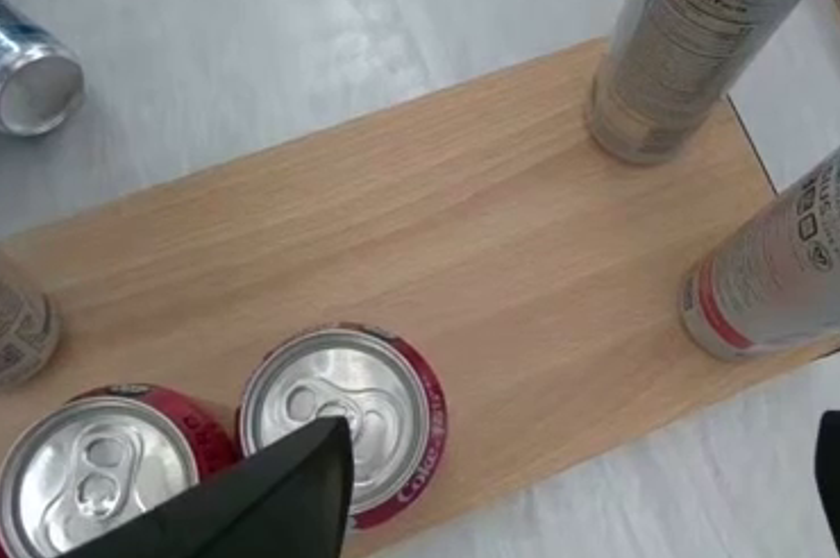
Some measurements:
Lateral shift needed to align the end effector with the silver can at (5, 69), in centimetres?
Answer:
24.7 to the left
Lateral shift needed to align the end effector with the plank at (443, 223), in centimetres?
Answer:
4.4 to the left
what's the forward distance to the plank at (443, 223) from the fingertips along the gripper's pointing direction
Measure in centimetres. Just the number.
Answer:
25.6
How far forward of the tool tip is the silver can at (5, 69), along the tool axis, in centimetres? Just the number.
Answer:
26.5
